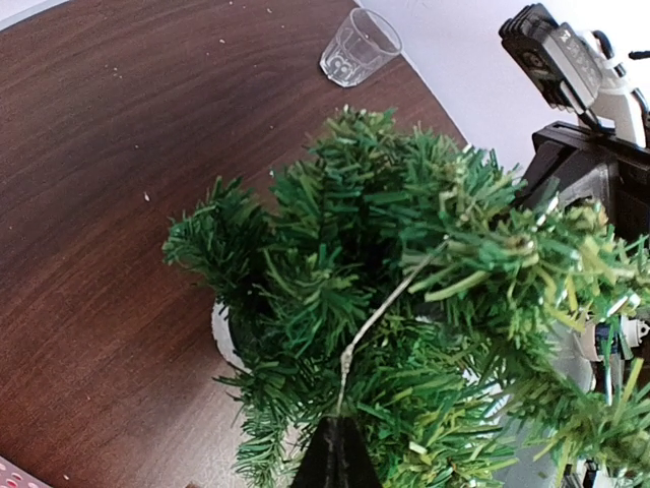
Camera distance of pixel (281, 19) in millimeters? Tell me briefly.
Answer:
410 mm from the camera.
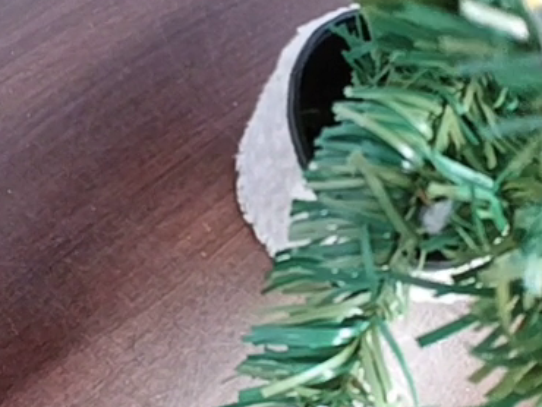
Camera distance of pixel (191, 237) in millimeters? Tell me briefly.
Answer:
192 mm from the camera.
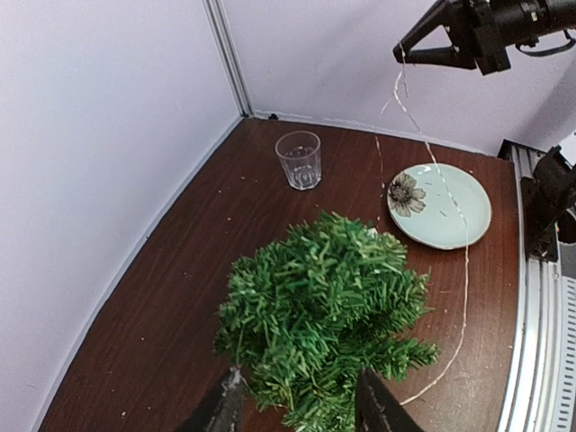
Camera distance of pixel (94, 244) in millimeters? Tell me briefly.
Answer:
507 mm from the camera.
